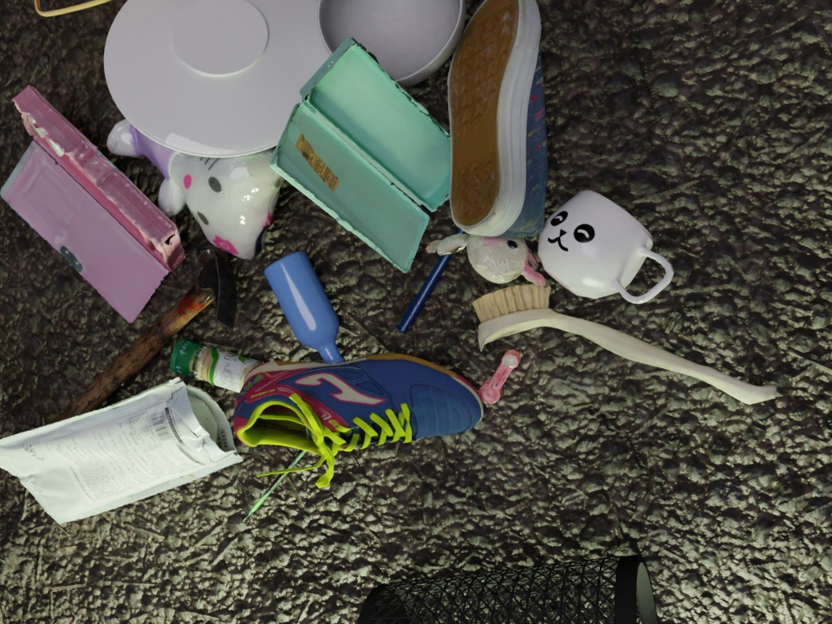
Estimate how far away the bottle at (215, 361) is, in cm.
85.5
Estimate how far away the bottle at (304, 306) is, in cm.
81.2
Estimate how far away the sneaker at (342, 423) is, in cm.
77.1
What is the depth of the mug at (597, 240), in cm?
68.9
